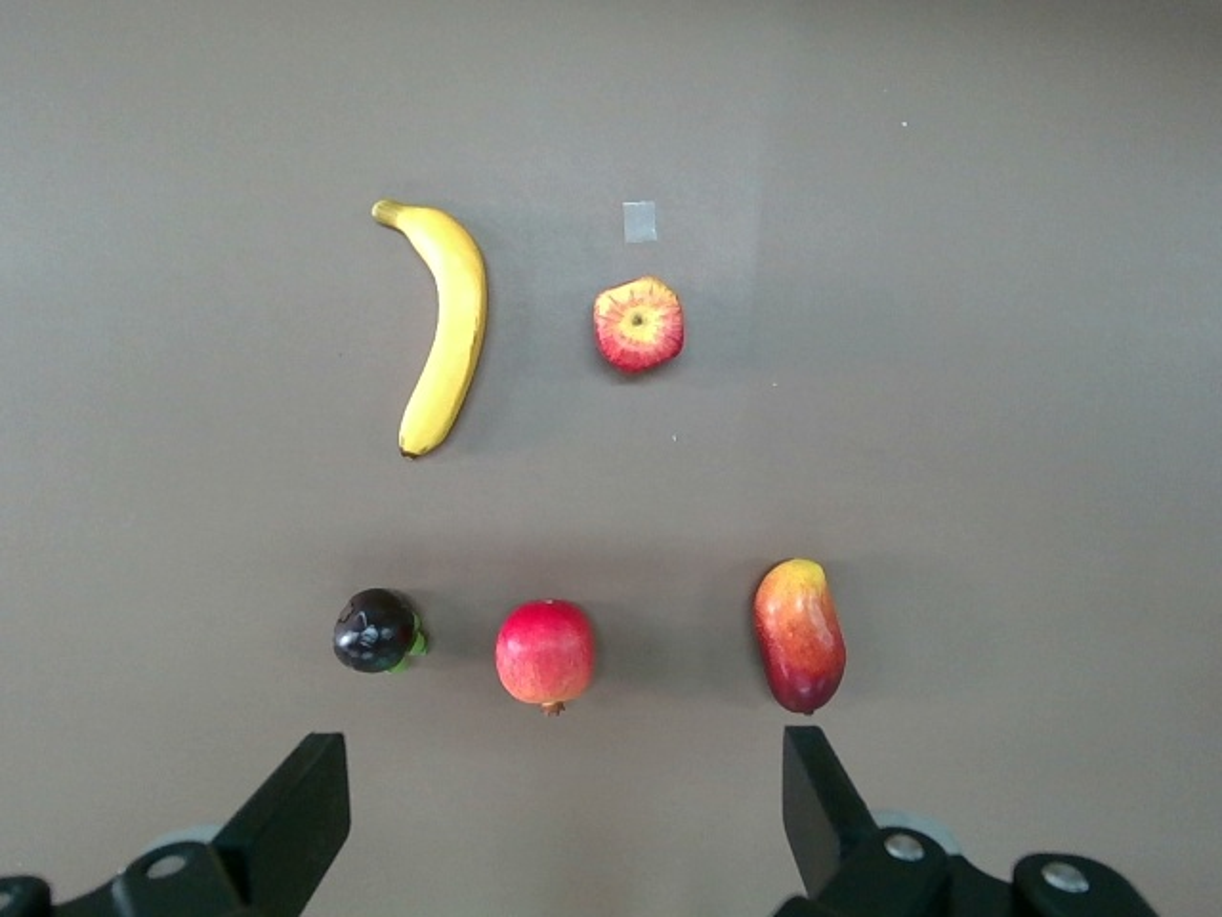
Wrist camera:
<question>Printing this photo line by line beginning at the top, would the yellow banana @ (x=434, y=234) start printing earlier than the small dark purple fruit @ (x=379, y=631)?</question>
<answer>yes</answer>
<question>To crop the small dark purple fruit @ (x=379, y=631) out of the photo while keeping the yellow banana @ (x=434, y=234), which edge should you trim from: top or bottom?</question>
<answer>bottom</answer>
